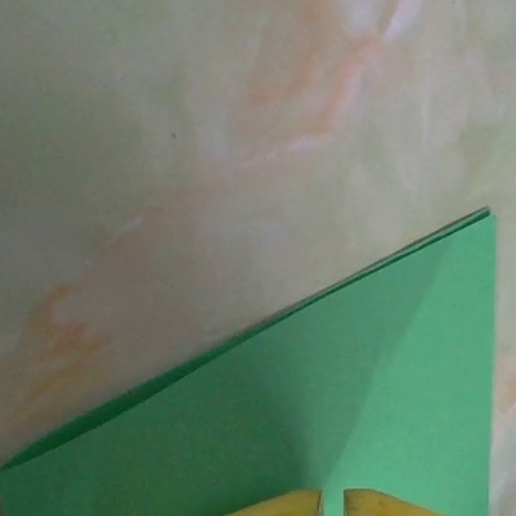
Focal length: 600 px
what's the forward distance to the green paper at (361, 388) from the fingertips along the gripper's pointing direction 0.013 m
